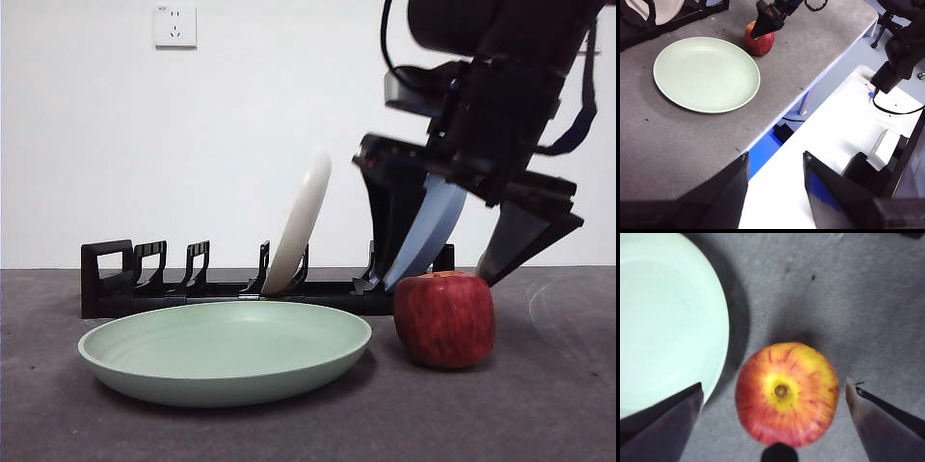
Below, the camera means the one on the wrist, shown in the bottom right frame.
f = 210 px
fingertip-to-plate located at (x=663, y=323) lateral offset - 11 cm left
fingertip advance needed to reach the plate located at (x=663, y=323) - 8 cm
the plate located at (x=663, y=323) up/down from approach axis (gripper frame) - 2 cm up
